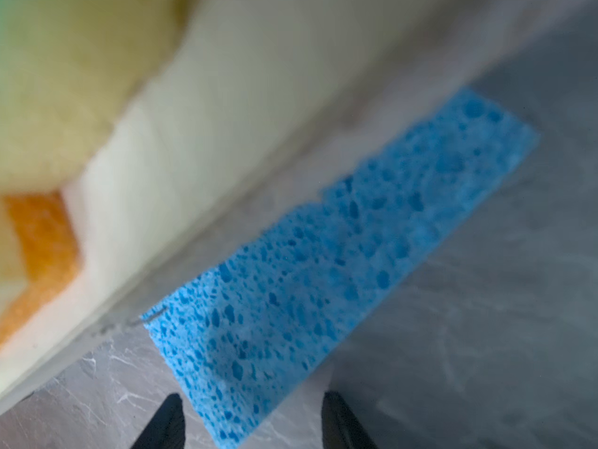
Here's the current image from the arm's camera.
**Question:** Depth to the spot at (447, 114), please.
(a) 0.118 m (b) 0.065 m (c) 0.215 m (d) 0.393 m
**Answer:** (b) 0.065 m

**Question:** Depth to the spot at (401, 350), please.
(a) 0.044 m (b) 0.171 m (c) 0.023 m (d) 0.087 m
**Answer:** (d) 0.087 m

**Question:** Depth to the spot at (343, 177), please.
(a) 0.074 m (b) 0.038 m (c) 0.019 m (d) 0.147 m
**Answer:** (a) 0.074 m

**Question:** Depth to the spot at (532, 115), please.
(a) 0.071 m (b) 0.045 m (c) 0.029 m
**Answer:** (a) 0.071 m

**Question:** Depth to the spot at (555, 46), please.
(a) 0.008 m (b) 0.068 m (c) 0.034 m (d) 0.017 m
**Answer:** (b) 0.068 m

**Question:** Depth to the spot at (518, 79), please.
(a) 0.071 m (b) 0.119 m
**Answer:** (a) 0.071 m

